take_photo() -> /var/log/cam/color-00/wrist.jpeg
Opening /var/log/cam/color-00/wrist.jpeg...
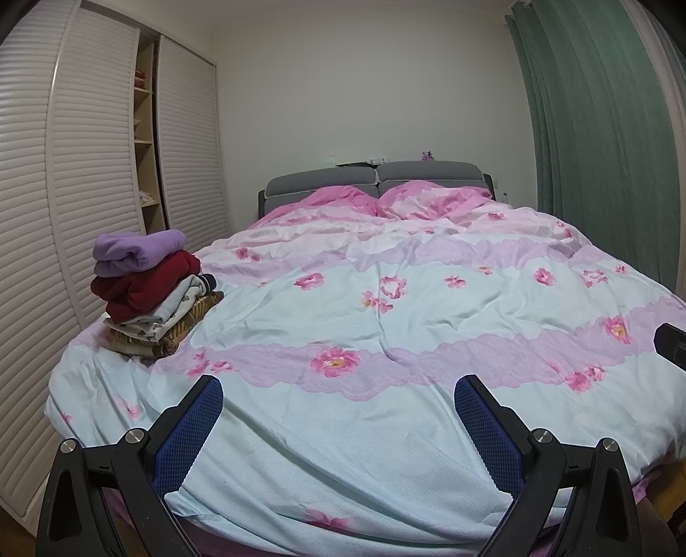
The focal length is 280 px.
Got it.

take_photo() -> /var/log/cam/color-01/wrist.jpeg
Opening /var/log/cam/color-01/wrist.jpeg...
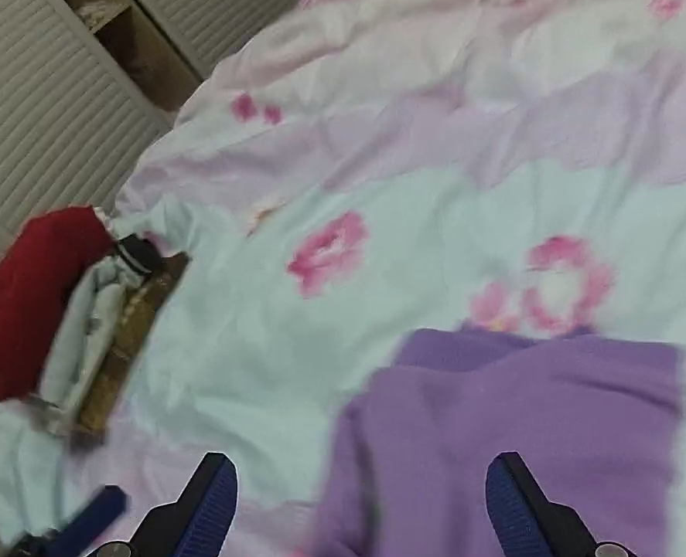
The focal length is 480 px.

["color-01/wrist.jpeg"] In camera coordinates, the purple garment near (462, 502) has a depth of 0.23 m.
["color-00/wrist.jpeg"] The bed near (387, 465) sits 0.22 m from the camera.
